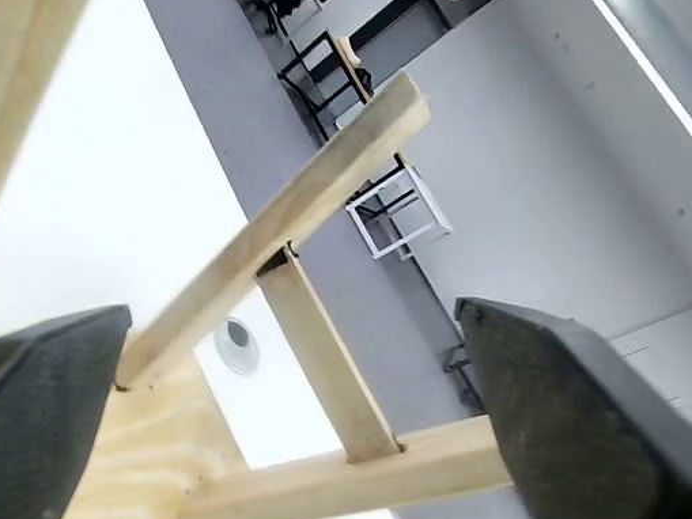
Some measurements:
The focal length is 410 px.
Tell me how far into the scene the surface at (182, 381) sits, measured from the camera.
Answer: 271 mm
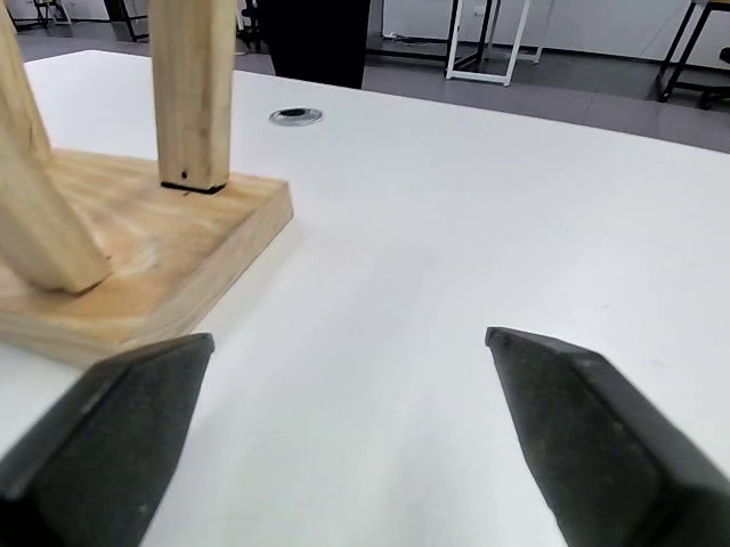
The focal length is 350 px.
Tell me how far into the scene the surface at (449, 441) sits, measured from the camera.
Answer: 123 mm
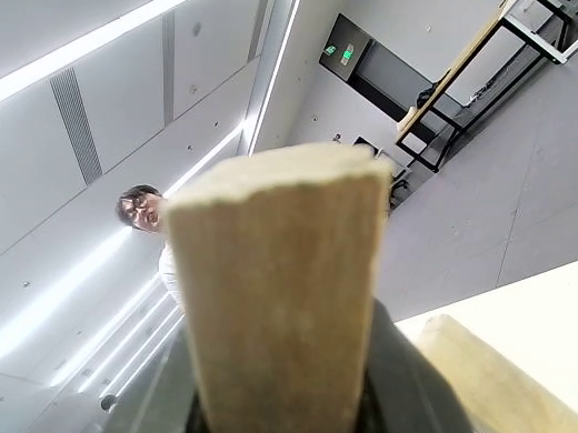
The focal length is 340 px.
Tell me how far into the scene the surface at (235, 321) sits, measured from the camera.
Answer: 52 mm
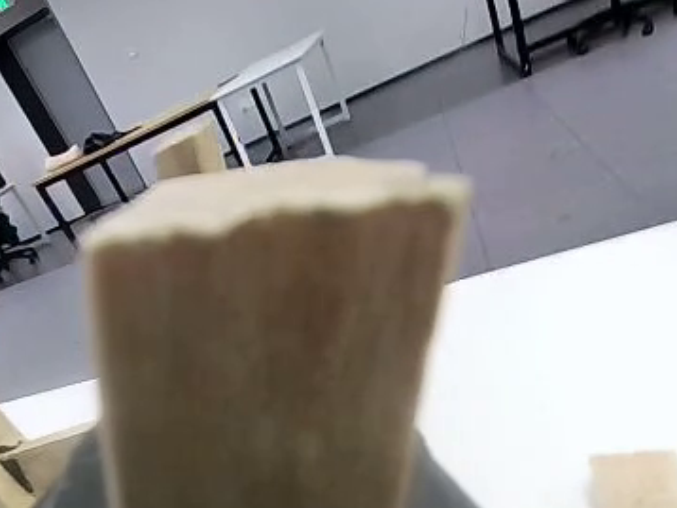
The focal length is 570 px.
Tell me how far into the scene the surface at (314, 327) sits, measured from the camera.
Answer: 51 mm
